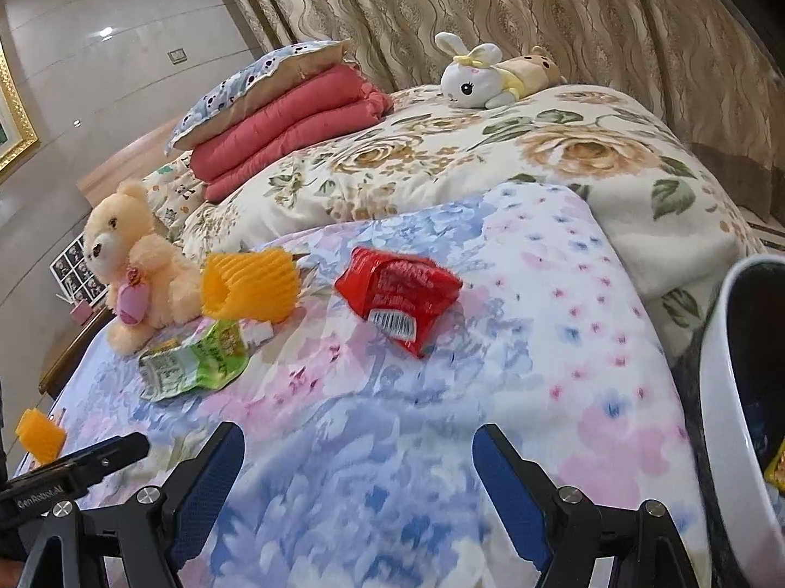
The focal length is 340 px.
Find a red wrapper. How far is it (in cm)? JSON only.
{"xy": [398, 297], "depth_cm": 20.2}
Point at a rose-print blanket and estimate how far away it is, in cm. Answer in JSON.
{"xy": [540, 147], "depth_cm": 31.1}
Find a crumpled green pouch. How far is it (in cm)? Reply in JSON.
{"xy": [193, 362], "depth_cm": 27.5}
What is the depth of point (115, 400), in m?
0.34
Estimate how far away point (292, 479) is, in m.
0.17
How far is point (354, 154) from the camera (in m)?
0.53
